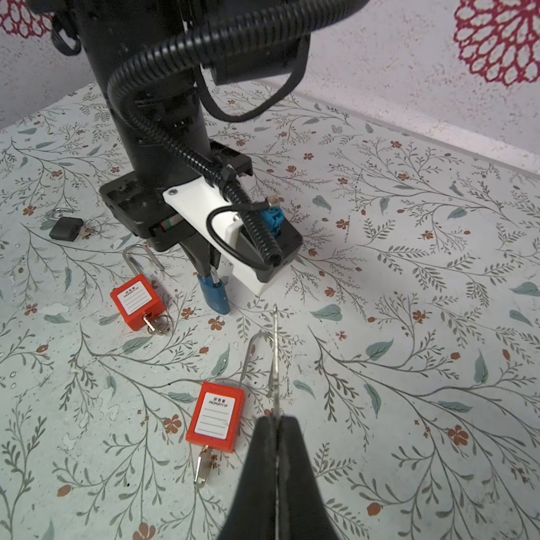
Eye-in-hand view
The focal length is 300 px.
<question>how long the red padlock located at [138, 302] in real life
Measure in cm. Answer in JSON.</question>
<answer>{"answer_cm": 6.1}</answer>
